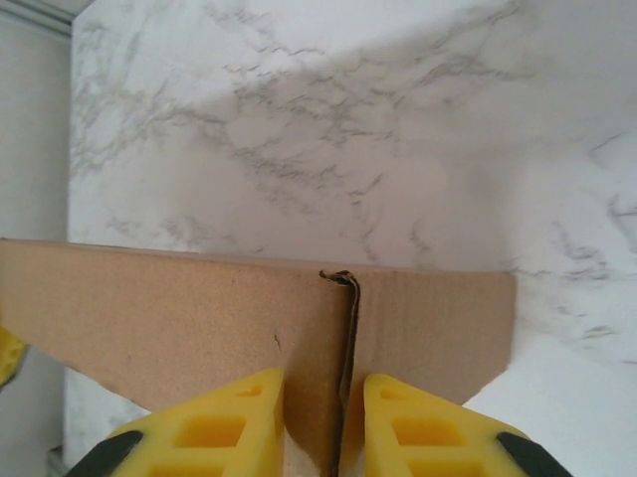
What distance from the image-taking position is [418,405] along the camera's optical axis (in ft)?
0.240

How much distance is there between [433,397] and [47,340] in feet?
0.652

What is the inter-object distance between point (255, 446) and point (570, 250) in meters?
0.191

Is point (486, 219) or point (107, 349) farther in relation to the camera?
point (486, 219)

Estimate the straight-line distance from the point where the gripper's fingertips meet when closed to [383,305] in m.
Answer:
0.026

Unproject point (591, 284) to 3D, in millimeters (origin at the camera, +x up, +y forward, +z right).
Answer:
(-21, 187, 132)

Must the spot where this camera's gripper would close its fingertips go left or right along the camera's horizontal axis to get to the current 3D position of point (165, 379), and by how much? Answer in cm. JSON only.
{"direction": "left", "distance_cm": 5.0}

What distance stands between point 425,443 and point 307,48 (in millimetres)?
300

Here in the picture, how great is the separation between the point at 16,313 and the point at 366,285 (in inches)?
9.37

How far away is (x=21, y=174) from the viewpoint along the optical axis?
61.5cm

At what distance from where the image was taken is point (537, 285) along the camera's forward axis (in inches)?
7.93

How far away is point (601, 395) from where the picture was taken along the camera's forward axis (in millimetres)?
184

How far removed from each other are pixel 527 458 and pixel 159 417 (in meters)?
0.060

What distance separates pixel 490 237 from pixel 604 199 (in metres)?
0.055

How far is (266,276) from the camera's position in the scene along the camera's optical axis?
0.096m

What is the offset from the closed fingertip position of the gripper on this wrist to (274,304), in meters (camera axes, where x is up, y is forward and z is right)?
(0.021, 0.001, -0.011)

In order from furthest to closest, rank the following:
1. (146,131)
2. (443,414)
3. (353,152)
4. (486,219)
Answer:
(146,131) > (353,152) > (486,219) > (443,414)

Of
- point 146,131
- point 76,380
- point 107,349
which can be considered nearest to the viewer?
point 107,349

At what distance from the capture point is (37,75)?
0.634 meters

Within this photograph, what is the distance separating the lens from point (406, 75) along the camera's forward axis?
9.83 inches

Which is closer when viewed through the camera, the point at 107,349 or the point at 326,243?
the point at 107,349

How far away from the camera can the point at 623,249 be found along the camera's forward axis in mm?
179

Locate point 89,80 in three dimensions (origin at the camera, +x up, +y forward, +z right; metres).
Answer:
(0.238, 0.573, -0.339)

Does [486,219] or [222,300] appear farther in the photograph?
[486,219]

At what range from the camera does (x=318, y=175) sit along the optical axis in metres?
0.295

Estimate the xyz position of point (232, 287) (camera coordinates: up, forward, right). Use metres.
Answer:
(-0.012, 0.104, -0.023)

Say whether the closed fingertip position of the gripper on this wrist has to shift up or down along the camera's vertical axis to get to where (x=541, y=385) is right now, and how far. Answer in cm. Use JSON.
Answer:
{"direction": "down", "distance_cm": 3.8}
